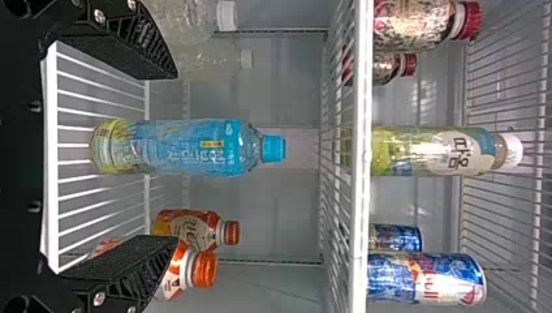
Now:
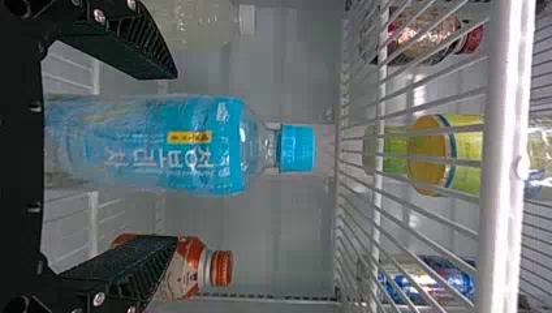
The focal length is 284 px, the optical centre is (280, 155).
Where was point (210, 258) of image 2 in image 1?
[223, 225]
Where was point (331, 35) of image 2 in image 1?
[314, 59]
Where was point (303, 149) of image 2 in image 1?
[275, 149]
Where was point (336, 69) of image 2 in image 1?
[319, 85]
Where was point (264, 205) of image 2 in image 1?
[265, 192]
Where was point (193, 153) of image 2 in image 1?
[214, 152]
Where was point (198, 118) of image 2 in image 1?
[216, 133]
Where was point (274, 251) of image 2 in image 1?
[273, 227]
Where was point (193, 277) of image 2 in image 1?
[212, 236]
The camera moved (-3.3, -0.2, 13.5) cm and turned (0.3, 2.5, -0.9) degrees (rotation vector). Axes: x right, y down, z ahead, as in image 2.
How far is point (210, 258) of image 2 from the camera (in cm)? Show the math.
Same point in image 1: (223, 225)
Lens distortion: small
Corrected for the turn = (223, 225) rotated by (-0.3, -2.5, 0.9) degrees = (209, 226)
Disparity in y = 226 − 258 = -32 px
Pixels from centre = 226 − 155 = 71 px
Depth = (focal length × move down − pixels from centre × move ahead) / disparity = (284 × (-0.2) − 71 × 13.5) / (-32) = (-56.8 − 958.5) / (-32) = -1015.3 / (-32) = 31.7 cm
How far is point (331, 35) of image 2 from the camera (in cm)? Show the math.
Same point in image 1: (314, 59)
Lens distortion: small
Corrected for the turn = (314, 59) rotated by (-0.3, -2.5, 0.9) degrees = (303, 62)
Disparity in x = 303 − 331 = -28 px
Pixels from centre = 303 − 280 = 23 px
Depth = (focal length × move right − pixels from centre × move ahead) / disparity = (284 × (-3.3) − 23 × 13.5) / (-28) = (-937.2 − 310.5) / (-28) = -1247.7 / (-28) = 44.6 cm
